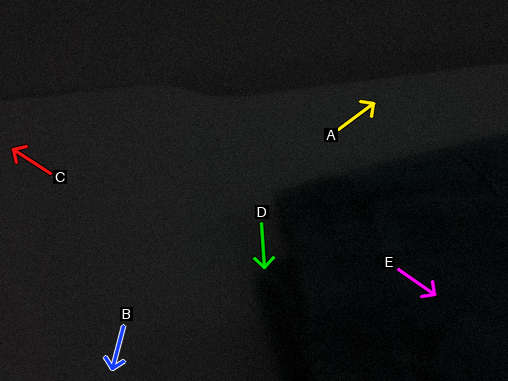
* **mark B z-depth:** 229 millimeters
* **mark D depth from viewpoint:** 255 millimeters
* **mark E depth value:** 221 millimeters
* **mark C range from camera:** 312 millimeters
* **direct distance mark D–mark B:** 88 millimeters
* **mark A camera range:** 362 millimeters
